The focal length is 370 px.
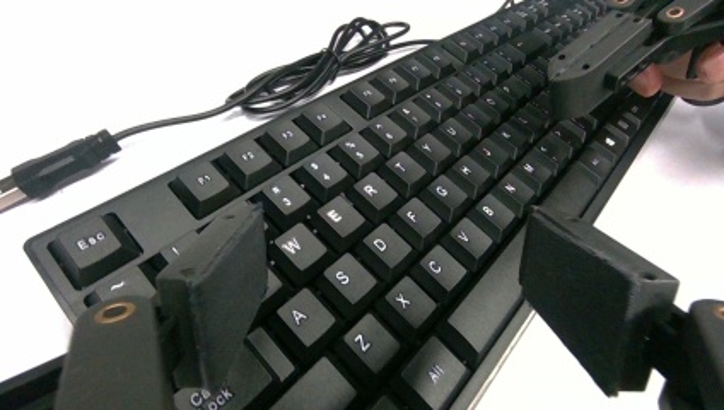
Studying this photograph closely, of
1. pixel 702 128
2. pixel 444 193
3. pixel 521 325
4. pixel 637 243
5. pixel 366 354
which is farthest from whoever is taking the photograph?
pixel 702 128

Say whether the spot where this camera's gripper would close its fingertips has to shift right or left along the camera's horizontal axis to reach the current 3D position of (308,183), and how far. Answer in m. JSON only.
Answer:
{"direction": "left", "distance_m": 0.030}

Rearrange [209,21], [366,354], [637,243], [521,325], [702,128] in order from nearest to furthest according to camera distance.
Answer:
[366,354] → [521,325] → [637,243] → [209,21] → [702,128]

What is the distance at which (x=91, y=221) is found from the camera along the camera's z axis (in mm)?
114

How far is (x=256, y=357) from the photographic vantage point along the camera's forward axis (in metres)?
0.104

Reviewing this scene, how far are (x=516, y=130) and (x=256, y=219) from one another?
0.493 ft

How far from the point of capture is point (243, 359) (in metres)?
0.103

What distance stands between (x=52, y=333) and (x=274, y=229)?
7.3 centimetres

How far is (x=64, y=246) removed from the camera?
0.108 m

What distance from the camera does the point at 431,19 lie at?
276 mm

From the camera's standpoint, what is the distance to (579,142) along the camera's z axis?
0.194 m

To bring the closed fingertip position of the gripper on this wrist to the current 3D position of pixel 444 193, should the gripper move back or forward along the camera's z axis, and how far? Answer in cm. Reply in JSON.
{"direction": "forward", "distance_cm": 3.8}

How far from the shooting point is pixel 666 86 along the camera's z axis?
0.667 ft

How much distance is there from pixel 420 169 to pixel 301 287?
7.0 centimetres

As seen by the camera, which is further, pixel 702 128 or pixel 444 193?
pixel 702 128

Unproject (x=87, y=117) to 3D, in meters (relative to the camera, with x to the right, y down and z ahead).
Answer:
(-0.122, -0.039, 0.163)

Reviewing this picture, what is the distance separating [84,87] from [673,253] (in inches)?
11.70

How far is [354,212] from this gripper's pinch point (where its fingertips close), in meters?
0.027

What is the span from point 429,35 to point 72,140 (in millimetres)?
221

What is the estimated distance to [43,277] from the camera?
4.17 inches

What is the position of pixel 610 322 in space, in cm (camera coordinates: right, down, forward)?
(4.6, 2.2, 6.8)

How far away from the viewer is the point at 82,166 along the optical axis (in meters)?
0.141

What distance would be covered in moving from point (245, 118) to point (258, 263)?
114mm

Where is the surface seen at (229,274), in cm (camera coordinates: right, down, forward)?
(-2.6, 1.3, 7.2)

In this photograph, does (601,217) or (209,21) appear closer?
(601,217)

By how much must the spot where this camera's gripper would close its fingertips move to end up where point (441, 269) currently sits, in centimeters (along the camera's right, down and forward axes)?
(1.9, 1.5, 1.9)
